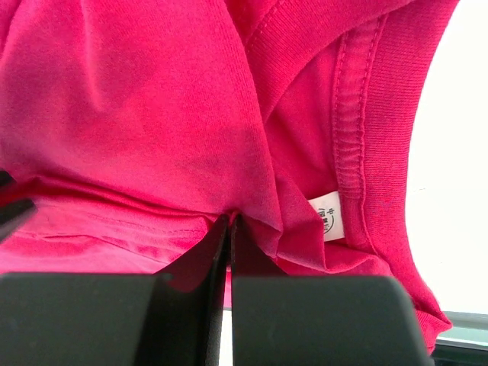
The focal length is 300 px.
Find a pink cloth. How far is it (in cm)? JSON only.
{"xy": [155, 117], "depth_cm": 10.5}
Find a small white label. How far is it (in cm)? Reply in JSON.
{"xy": [325, 205], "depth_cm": 13.4}
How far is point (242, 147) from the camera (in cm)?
10.9
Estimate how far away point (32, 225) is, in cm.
17.2
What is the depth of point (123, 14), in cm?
8.1
